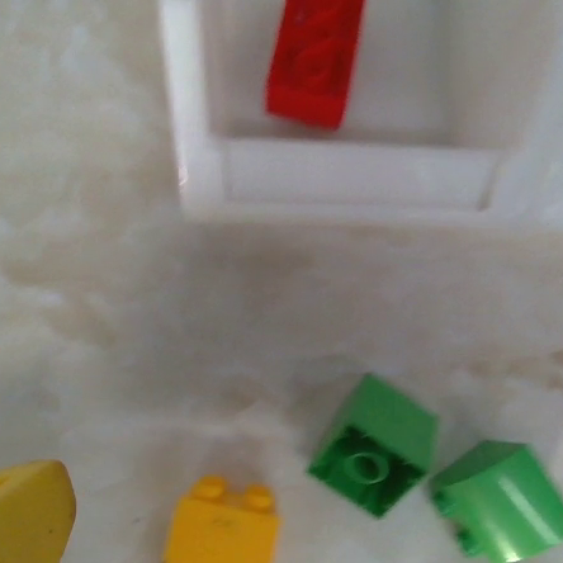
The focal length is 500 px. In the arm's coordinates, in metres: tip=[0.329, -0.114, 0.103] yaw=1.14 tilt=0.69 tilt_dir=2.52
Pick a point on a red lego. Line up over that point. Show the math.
Red lego: at (318, 34)
Going straight down, the gripper lands at: (282, 457)
Gap right in the picture: about 0.009 m
Gap up in the picture: about 0.160 m
Picture right, in the arm's axes = (cos(yaw), sin(yaw)) = (cos(1.14), sin(1.14)) = (0.418, 0.909)
Picture up, in the arm's axes = (-sin(yaw), cos(yaw)) = (-0.909, 0.418)
Move = gap right * picture right + gap up * picture up = 0.009 * (0.418, 0.909) + 0.160 * (-0.909, 0.418) = (-0.142, 0.075) m
Goal = tip + move = (0.329, -0.114) + (-0.142, 0.075) = (0.187, -0.039) m
Length of the move = sqrt((-0.142)^2 + 0.075^2) = 0.161 m
Lined up to begin with (within 0.02 m)? 0.161 >= 0.02, so no
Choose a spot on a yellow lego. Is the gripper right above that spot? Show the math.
Yellow lego: at (217, 561)
Going straight down, the gripper lands at: (282, 457)
Gap right in the picture: about -0.021 m
Gap up in the picture: about -0.027 m
Picture right, in the arm's axes = (cos(yaw), sin(yaw)) = (cos(1.14), sin(1.14)) = (0.418, 0.909)
Picture up, in the arm's axes = (-sin(yaw), cos(yaw)) = (-0.909, 0.418)
Move = gap right * picture right + gap up * picture up = -0.021 * (0.418, 0.909) + (-0.027) * (-0.909, 0.418) = (0.016, -0.030) m
Goal = tip + move = (0.329, -0.114) + (0.016, -0.030) = (0.345, -0.144) m
Length of the move = sqrt(0.016^2 + (-0.030)^2) = 0.034 m
Lined up (within 0.02 m)? 0.034 >= 0.02, so no
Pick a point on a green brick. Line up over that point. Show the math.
Green brick: at (374, 453)
Going straight down, the gripper lands at: (282, 457)
Gap right in the picture: about 0.029 m
Gap up in the picture: about 0.002 m
Picture right, in the arm's axes = (cos(yaw), sin(yaw)) = (cos(1.14), sin(1.14)) = (0.418, 0.909)
Picture up, in the arm's axes = (-sin(yaw), cos(yaw)) = (-0.909, 0.418)
Move = gap right * picture right + gap up * picture up = 0.029 * (0.418, 0.909) + 0.002 * (-0.909, 0.418) = (0.010, 0.027) m
Goal = tip + move = (0.329, -0.114) + (0.010, 0.027) = (0.339, -0.087) m
Length of the move = sqrt(0.010^2 + 0.027^2) = 0.029 m
Lined up to begin with (within 0.02 m)? 0.029 >= 0.02, so no
